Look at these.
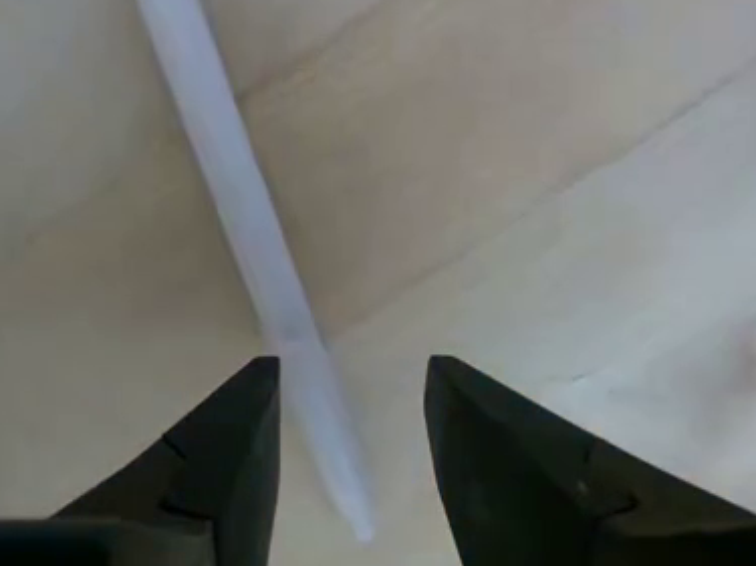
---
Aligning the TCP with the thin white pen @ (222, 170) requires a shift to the left.
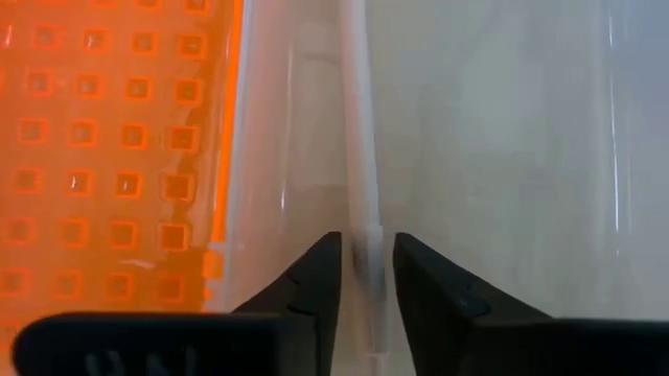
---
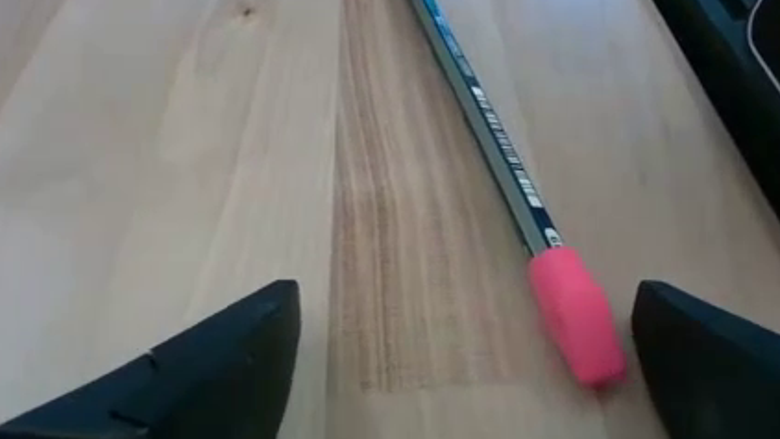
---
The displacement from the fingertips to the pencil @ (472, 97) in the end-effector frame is 1 centimetre to the right, 3 centimetres up and 5 centimetres forward.
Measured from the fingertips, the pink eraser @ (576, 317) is 2 centimetres away.
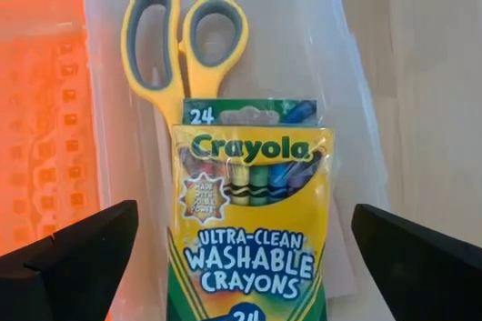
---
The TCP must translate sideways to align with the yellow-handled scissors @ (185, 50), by 3 centimetres to the left.
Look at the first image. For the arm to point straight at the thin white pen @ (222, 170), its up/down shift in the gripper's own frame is 3 centimetres up.
